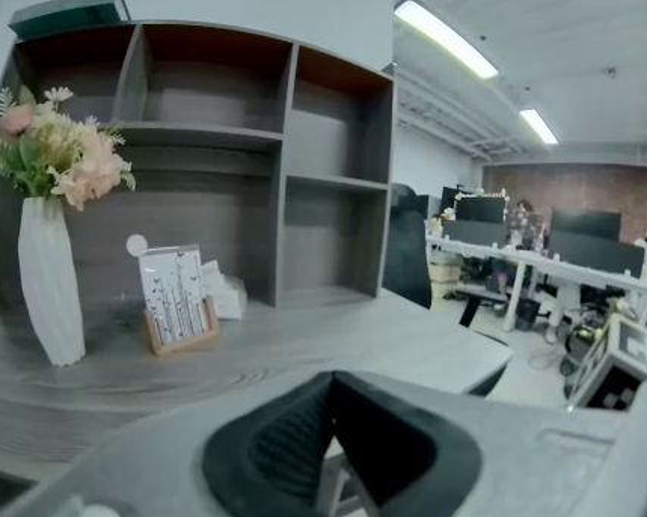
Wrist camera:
### Judging from the image, how far is the card holder at <174, 302> from point <404, 115>? A rough figure will do.
3.94 m

### Please report the distance between the lens and the card holder at <174, 302>. A rough figure will do.
0.28 m

### Depth to point <321, 379>, please. A rough figure will do.
0.10 m

